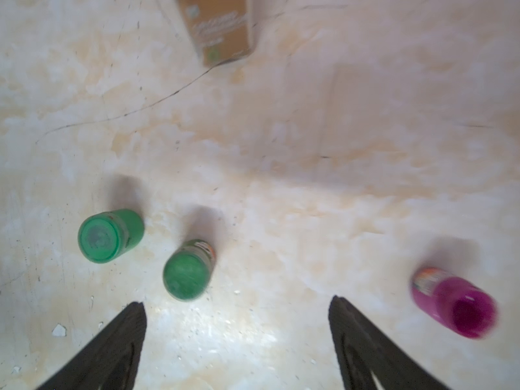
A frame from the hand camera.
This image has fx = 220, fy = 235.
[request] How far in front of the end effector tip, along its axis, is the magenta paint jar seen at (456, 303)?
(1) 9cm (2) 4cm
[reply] (2) 4cm
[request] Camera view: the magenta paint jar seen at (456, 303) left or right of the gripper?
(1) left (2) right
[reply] (2) right
